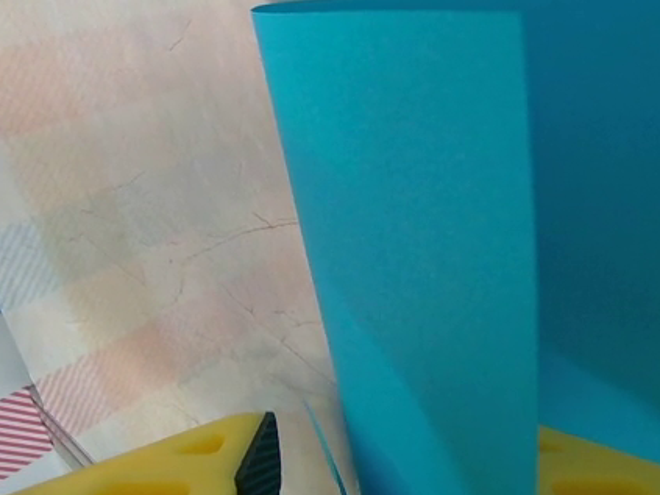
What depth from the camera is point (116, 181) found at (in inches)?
9.16

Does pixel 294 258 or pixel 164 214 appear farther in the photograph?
pixel 164 214

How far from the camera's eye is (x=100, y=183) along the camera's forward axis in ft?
0.811

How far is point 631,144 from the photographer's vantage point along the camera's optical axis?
77mm

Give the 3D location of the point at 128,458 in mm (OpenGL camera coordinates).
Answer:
(-24, -25, -76)

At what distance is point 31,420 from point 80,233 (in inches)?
19.58

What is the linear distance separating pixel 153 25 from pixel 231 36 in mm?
37

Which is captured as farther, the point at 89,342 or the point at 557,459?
the point at 89,342

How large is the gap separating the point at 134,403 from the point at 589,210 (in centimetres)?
31.6

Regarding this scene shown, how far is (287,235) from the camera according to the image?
156 millimetres

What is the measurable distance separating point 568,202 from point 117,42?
0.151 meters

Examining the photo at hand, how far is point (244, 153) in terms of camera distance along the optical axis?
6.16 inches

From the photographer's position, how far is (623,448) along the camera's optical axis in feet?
0.323

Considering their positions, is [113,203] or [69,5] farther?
[113,203]

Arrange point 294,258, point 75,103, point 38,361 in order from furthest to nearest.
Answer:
point 38,361
point 75,103
point 294,258

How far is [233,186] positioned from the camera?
16.8 cm

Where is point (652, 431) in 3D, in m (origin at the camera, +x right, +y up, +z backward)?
(0.050, -0.028, -0.094)

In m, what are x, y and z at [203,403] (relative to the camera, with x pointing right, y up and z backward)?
(-0.052, -0.064, -0.261)

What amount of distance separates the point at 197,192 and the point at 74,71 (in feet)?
0.259

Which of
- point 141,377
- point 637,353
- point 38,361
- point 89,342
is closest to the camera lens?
point 637,353

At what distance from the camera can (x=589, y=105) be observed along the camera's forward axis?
0.249 ft

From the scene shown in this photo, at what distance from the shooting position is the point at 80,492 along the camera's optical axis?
6.9cm

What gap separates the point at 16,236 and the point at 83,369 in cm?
9.9
